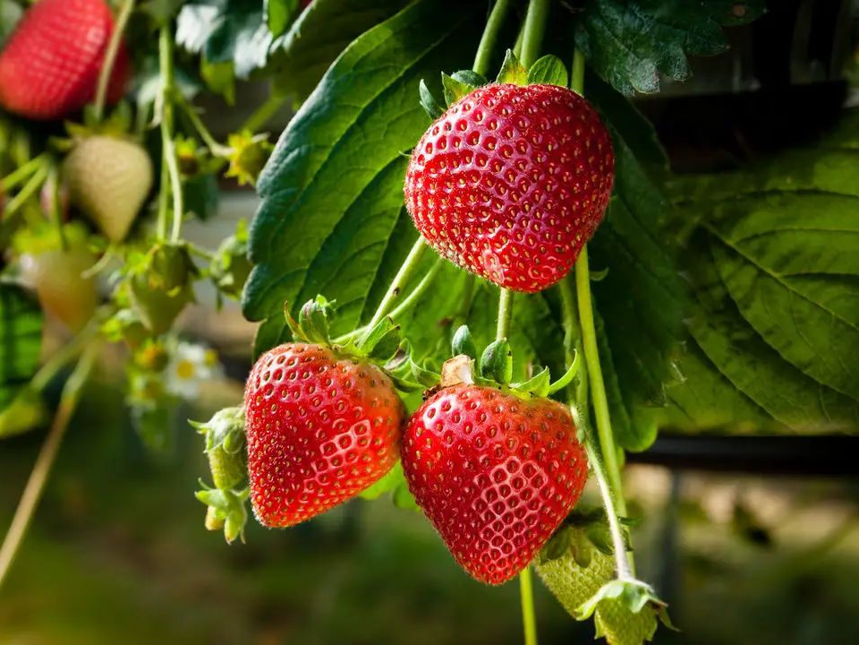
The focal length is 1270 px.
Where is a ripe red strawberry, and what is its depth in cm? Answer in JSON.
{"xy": [513, 182], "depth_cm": 24.3}
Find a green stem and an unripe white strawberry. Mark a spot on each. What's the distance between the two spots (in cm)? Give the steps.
Green stem: at (588, 430), depth ≈ 25.0 cm
Unripe white strawberry: at (108, 182), depth ≈ 39.1 cm
Offset in the image plane ≈ 13.1 cm
Depth offset = 39.1 − 25.0 = 14.1 cm
Distance = √(offset in the image plane² + depth offset²) = √(13.1² + 14.1²) = 19.2 cm
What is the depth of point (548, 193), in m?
0.243
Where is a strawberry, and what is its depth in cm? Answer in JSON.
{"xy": [493, 472], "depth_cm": 25.4}
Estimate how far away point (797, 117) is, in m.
0.339
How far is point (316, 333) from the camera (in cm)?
27.5
